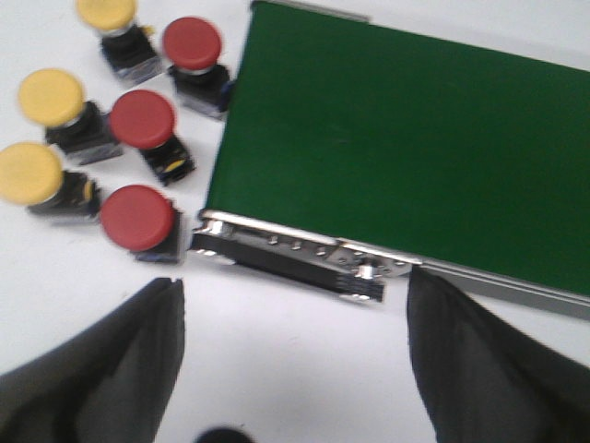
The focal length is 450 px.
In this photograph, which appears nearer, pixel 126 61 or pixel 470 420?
pixel 470 420

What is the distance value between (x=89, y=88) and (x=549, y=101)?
0.330m

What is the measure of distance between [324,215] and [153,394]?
6.85 inches

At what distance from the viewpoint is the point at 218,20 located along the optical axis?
0.380 metres

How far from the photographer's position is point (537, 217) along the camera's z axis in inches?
10.61

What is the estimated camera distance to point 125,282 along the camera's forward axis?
0.313 meters

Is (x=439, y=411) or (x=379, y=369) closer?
(x=439, y=411)

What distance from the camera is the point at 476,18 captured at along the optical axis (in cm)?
39.0

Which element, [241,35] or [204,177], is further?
[241,35]

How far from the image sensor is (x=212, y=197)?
0.261m

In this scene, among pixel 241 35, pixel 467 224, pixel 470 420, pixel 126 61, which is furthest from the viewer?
pixel 241 35

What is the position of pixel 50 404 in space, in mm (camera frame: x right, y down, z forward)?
(-33, 28, 62)

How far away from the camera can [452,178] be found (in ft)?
0.897

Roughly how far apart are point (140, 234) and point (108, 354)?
17.9 centimetres

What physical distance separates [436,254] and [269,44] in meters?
0.166

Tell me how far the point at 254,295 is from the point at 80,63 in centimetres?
23.0

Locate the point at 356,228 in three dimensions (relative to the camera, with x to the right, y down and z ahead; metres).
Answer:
(0.035, 0.016, 0.261)

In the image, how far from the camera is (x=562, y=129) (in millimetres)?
287

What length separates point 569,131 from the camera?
286 millimetres

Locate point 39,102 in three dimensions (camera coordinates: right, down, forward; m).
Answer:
(-0.151, -0.058, 0.268)

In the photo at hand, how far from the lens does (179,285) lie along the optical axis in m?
0.115

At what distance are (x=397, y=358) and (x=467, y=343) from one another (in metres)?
0.237

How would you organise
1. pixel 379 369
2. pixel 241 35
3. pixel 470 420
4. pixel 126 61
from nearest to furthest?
1. pixel 470 420
2. pixel 379 369
3. pixel 126 61
4. pixel 241 35
